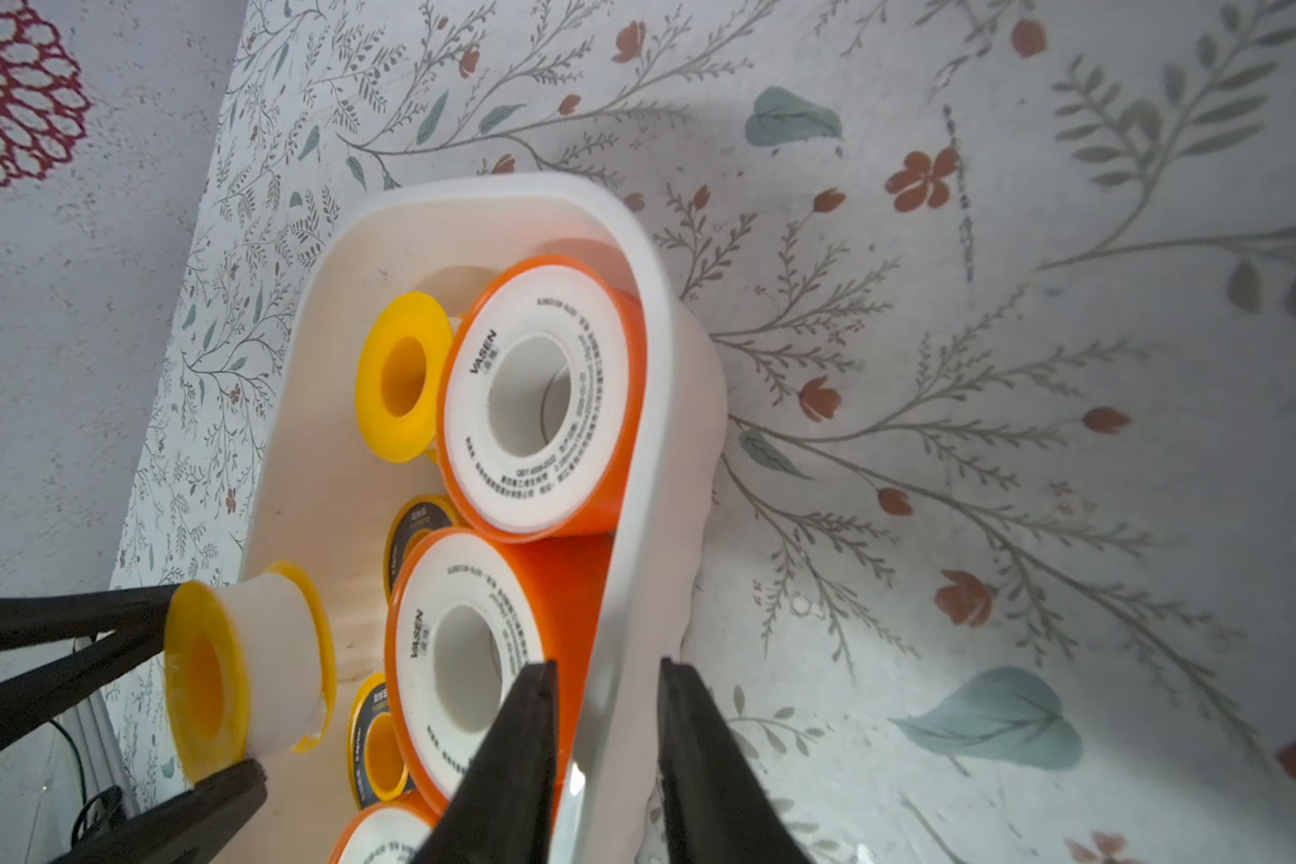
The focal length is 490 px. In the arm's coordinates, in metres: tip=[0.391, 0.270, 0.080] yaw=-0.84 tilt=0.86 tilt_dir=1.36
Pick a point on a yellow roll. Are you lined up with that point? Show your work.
Yellow roll: at (413, 336)
Where the gripper would land if lowered straight down: (607, 694)
Gap right in the image ≈ -0.096 m
Gap up in the image ≈ 0.091 m
Image right, in the arm's axes = (cos(yaw), sin(yaw)) = (cos(-0.84), sin(-0.84)) = (0.667, -0.745)
Image up, in the arm's axes = (-sin(yaw), cos(yaw)) = (0.745, 0.667)
Move = gap right × image right + gap up × image up = -0.096 × (0.667, -0.745) + 0.091 × (0.745, 0.667) = (0.004, 0.132) m
New position = tip + move = (0.391, 0.270) + (0.004, 0.132) = (0.395, 0.402) m
Length of the move = √(0.004² + 0.132²) = 0.132 m
Lined up (within 0.02 m)? 0.132 ≥ 0.02, so no
